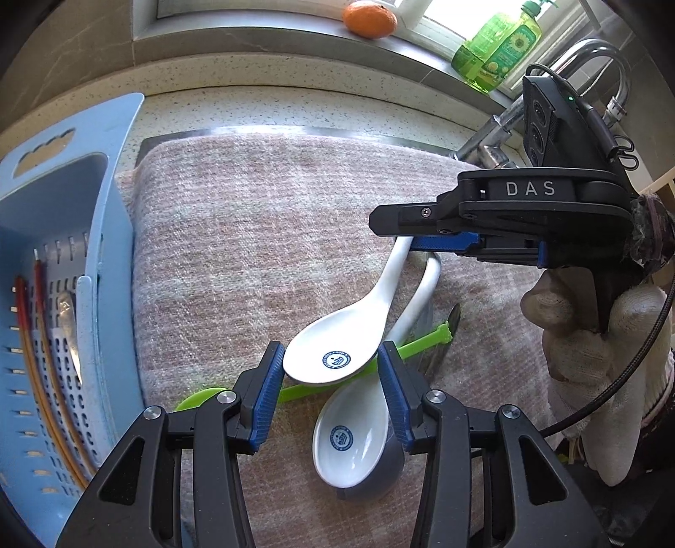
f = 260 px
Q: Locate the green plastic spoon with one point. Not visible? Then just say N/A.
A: <417, 344>
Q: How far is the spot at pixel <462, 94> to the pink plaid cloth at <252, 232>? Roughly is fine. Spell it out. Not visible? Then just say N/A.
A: Forty-four centimetres
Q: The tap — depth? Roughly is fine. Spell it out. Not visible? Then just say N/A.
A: Twenty-three centimetres
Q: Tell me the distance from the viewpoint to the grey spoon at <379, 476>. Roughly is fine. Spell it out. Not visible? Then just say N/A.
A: Twelve centimetres
